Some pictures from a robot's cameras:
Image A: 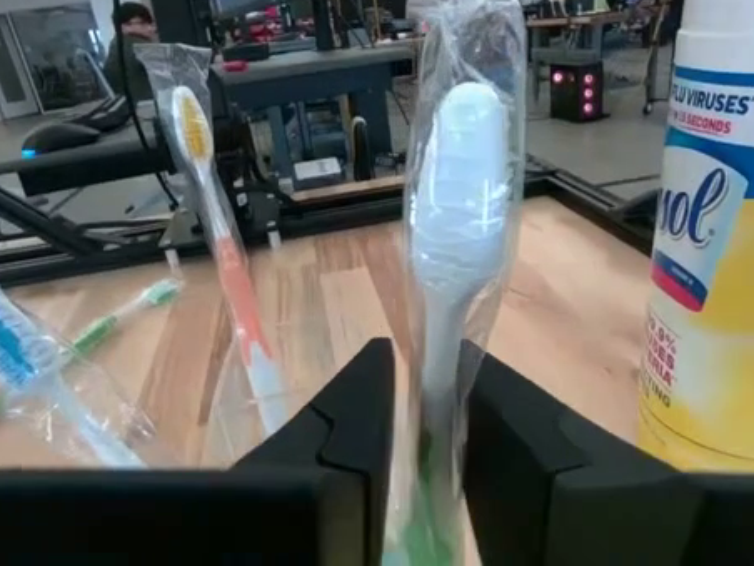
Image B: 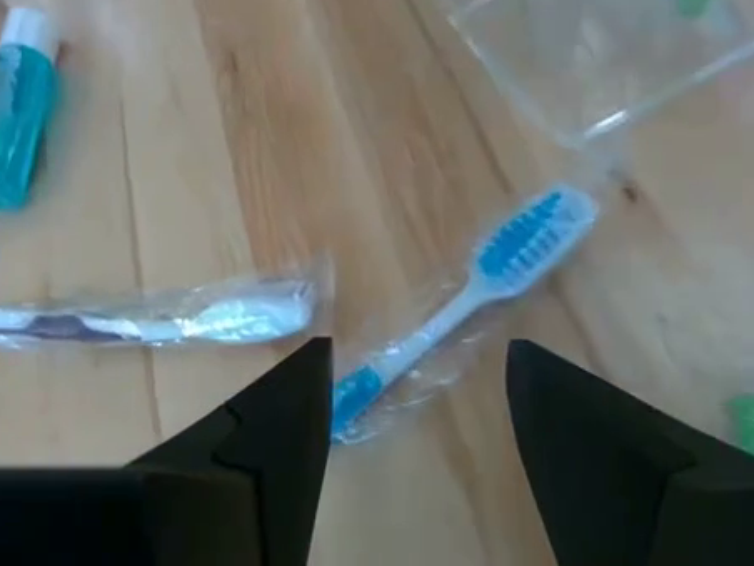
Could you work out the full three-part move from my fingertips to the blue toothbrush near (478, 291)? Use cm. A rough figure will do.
2 centimetres to the right, 0 centimetres up and 3 centimetres forward, relative to the hand.
